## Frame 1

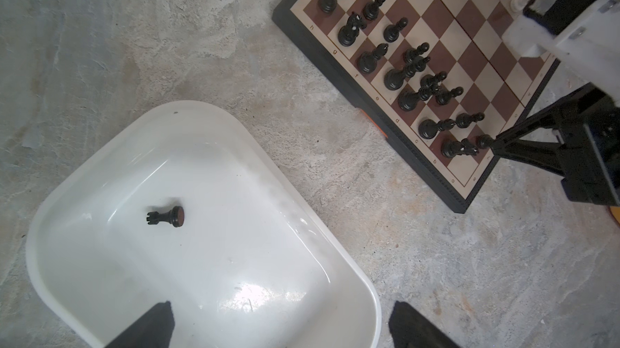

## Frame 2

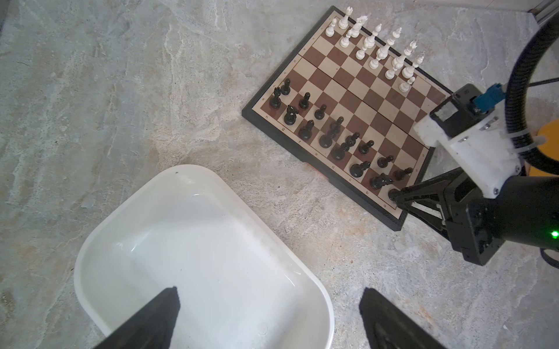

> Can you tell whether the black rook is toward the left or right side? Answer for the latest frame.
right
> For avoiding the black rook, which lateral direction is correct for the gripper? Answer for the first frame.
right
